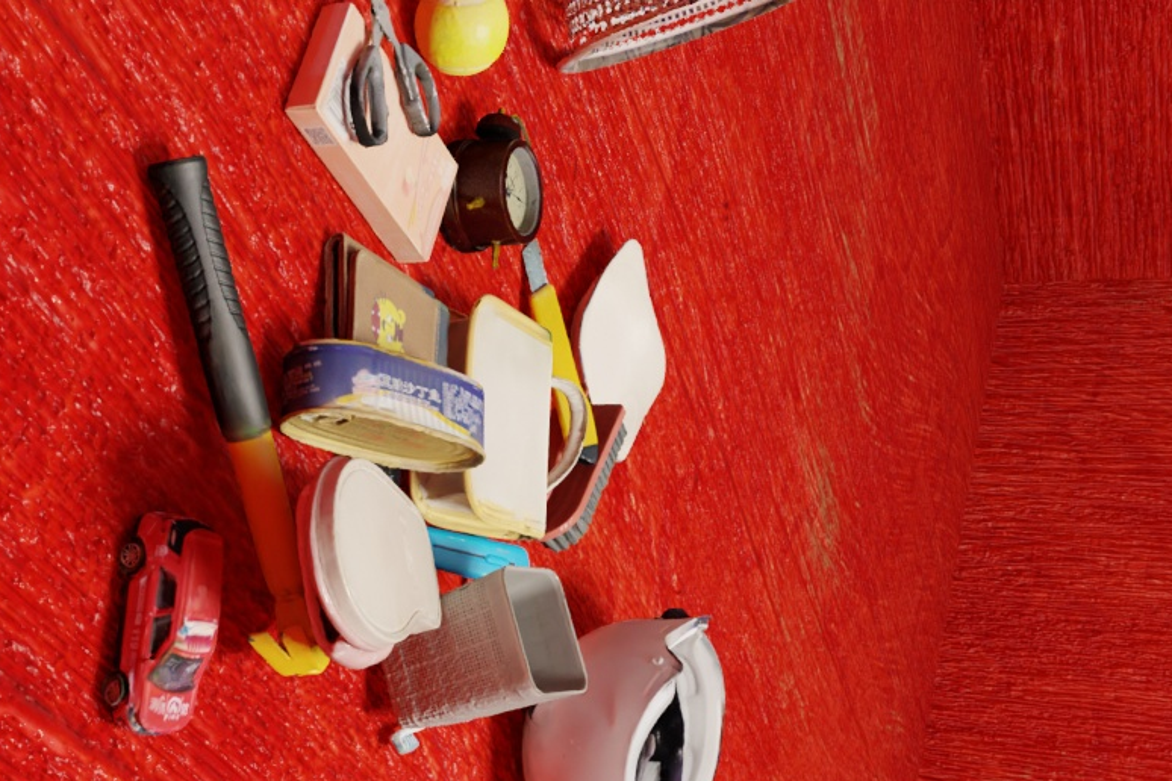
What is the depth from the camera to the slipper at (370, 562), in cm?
80.4
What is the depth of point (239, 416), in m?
0.763
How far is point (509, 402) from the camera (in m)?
0.997
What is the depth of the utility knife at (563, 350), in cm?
112.7
